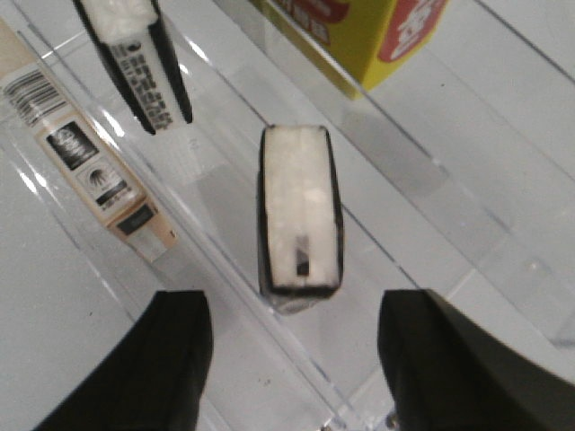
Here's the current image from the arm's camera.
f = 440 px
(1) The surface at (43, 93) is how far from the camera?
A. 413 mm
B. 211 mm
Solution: B.
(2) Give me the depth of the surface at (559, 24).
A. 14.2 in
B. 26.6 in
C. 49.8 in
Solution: A.
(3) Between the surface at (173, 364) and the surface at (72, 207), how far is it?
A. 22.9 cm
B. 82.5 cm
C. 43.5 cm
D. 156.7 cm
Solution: A.
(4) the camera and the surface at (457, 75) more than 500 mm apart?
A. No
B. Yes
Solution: A.
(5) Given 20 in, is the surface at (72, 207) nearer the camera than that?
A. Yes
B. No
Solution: A.
